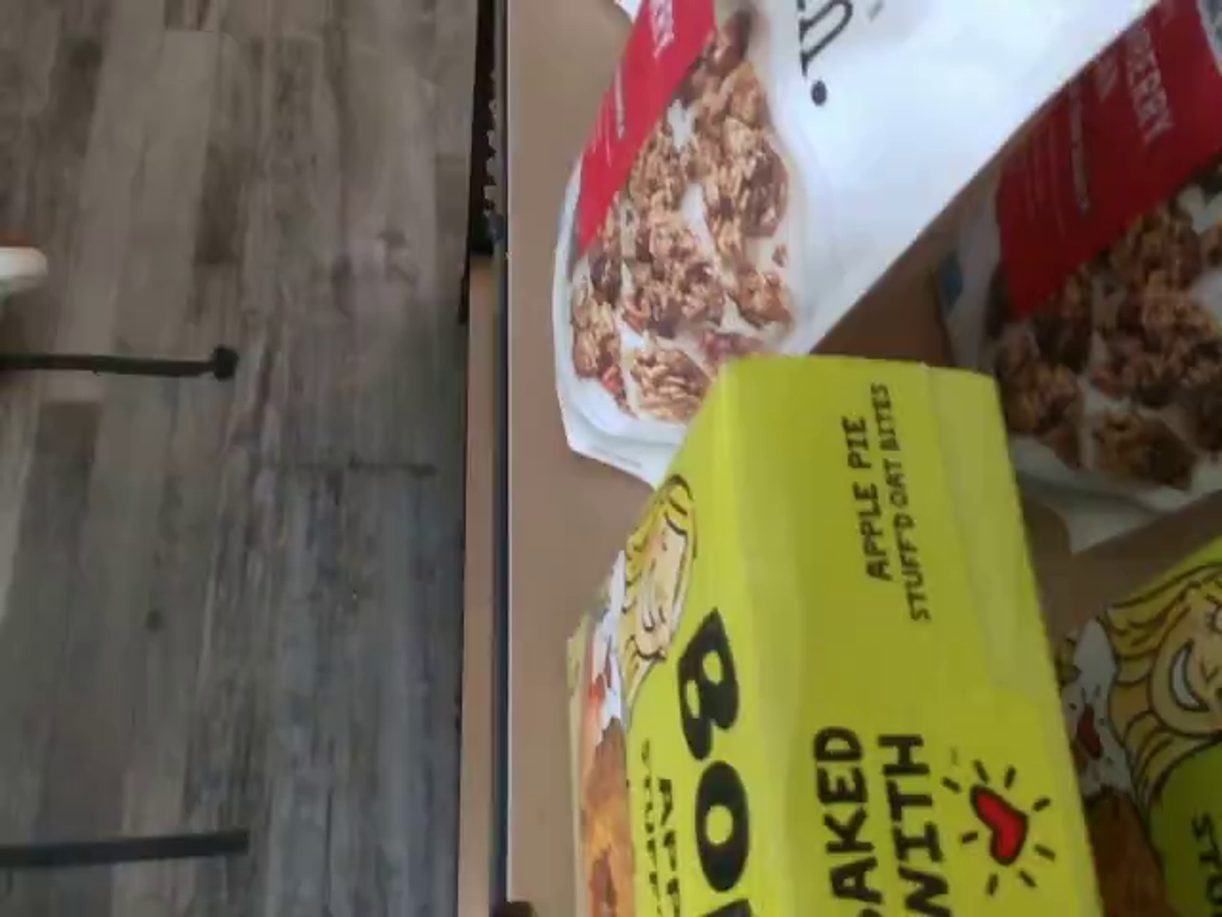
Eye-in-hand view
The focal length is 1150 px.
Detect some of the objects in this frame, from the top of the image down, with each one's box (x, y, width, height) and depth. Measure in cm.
white granola bag: [554, 0, 594, 483]; 24.6 cm
white granola bag: [939, 0, 283, 550]; 31.8 cm
yellow snack box: [567, 357, 531, 560]; 16.6 cm
yellow snack box: [1058, 541, 164, 376]; 25.1 cm

